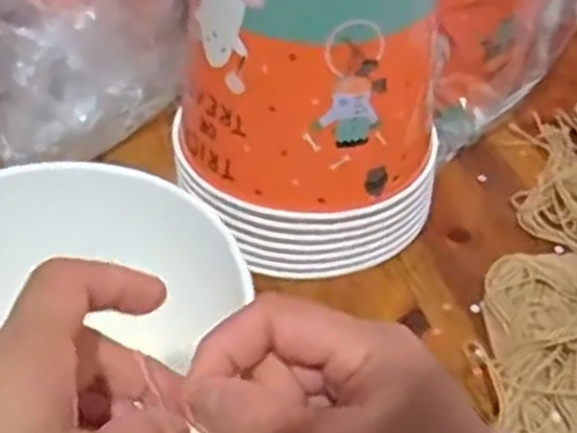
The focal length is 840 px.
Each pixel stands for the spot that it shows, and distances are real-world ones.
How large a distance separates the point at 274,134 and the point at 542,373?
18.8 cm

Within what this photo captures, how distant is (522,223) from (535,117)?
11.6cm

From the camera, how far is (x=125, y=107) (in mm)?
573

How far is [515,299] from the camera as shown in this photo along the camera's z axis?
1.595 feet

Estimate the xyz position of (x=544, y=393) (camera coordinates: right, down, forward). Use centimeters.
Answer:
(13.1, 9.1, 43.5)

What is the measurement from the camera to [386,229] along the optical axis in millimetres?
513

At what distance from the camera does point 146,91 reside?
22.82 inches

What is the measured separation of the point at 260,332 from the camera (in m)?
0.282

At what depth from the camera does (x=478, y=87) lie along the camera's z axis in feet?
1.896

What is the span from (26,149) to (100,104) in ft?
0.189

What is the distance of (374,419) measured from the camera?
256 mm

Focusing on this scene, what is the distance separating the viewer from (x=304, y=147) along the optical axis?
0.448 m

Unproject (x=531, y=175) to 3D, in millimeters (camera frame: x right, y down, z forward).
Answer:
(169, -29, 587)

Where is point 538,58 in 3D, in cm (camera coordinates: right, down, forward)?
(17.6, -11.1, 59.1)

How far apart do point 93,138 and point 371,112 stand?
0.213 metres

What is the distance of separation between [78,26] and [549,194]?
329 mm

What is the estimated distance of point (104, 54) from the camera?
55.3cm
